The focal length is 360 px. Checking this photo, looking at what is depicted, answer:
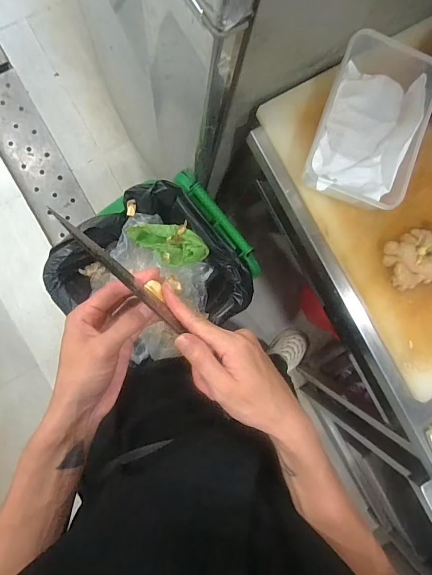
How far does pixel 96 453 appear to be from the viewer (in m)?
0.44

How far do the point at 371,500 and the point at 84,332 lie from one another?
143.1 cm

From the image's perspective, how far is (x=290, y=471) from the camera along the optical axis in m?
0.36

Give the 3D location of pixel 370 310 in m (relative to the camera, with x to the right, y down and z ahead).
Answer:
(0.274, 0.041, 0.641)

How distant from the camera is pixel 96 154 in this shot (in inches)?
54.60

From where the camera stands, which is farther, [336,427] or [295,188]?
[336,427]

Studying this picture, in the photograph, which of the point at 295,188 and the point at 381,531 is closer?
the point at 295,188

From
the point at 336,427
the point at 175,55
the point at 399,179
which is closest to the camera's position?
the point at 399,179

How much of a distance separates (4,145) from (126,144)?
443mm

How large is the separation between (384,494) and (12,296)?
57.72 inches

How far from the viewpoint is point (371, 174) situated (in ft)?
2.02

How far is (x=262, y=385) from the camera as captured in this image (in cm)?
33.5

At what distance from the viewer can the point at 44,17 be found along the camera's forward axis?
137.1cm

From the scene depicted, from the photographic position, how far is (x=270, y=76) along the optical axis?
560 mm

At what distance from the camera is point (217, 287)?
1.06 meters

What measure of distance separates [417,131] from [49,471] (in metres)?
0.68

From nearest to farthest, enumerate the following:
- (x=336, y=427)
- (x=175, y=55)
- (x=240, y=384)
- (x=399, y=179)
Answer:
(x=240, y=384)
(x=399, y=179)
(x=175, y=55)
(x=336, y=427)

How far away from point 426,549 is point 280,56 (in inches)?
54.29

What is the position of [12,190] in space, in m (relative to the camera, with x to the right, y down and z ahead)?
(-0.754, -0.359, 1.335)

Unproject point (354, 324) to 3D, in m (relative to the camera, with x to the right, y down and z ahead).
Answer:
(0.250, 0.066, 0.656)

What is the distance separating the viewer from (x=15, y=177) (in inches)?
52.92

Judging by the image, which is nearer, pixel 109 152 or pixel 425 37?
pixel 425 37

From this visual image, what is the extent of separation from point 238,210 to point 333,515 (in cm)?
112.9
